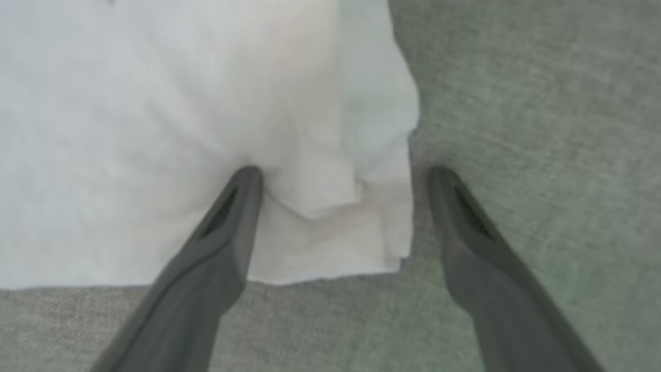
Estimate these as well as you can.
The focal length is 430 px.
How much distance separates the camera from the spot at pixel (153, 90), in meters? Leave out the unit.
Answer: 0.085
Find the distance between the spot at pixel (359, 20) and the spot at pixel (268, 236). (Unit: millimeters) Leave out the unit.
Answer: 53
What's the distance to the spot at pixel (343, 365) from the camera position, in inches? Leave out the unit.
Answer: 4.5
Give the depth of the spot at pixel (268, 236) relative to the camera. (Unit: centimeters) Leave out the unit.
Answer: 10.1
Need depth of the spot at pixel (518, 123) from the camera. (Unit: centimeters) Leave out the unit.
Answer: 8.5
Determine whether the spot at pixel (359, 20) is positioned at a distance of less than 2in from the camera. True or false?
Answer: false
